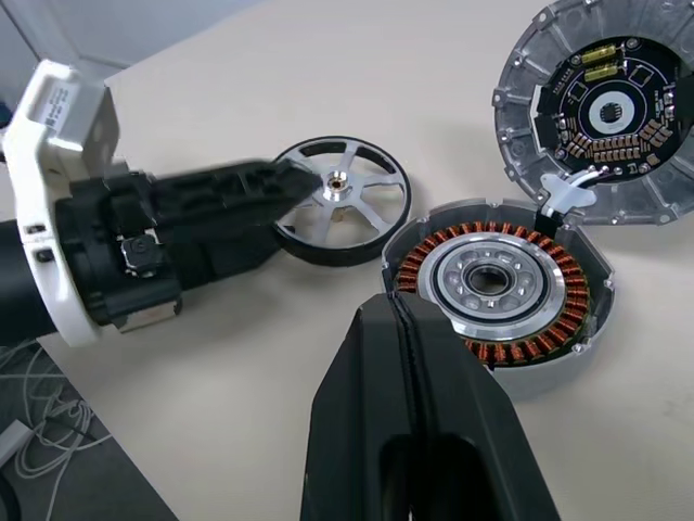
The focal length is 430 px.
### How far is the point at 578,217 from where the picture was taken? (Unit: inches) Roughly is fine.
7 inches

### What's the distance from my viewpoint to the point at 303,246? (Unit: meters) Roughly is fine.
0.22 meters

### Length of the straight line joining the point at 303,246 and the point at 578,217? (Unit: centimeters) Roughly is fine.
13 centimeters

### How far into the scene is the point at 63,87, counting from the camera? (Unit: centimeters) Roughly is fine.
18 centimeters

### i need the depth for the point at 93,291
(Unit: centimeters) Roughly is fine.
16 centimeters

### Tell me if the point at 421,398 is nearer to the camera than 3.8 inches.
yes

